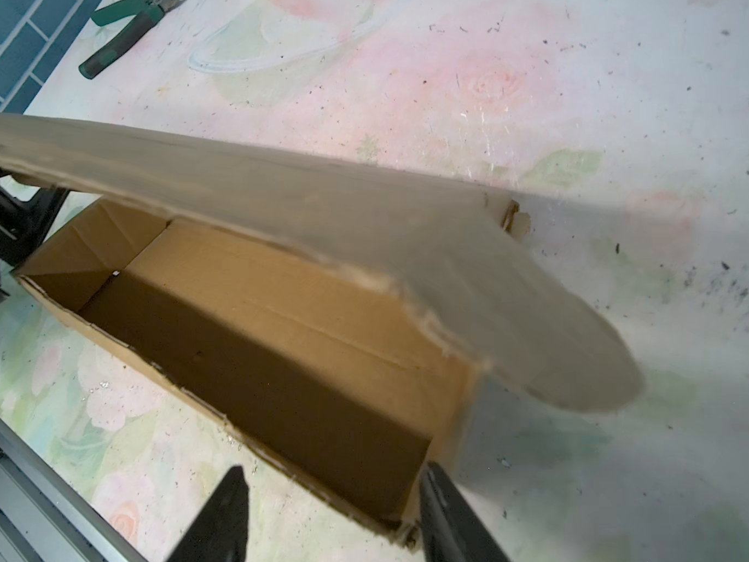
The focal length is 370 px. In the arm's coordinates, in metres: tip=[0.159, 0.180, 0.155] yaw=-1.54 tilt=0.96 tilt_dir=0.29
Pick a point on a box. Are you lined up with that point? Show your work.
Box: pixel (291, 353)
Spot straight below the gripper: (412, 470)
Error right in the picture ≈ -0.071 m
Error up in the picture ≈ 0.067 m
Picture right, in the arm's axes = (cos(yaw), sin(yaw)) = (cos(-1.54), sin(-1.54)) = (0.031, -1.000)
Picture up, in the arm's axes = (-sin(yaw), cos(yaw)) = (1.000, 0.031)
Move = error right × picture right + error up × picture up = -0.071 × (0.031, -1.000) + 0.067 × (1.000, 0.031) = (0.065, 0.073) m
New position = tip + move = (0.159, 0.180) + (0.065, 0.073) = (0.224, 0.253) m
Distance to move = √(0.065² + 0.073²) = 0.098 m
Lined up (within 0.02 m)? 0.098 ≥ 0.02, so no
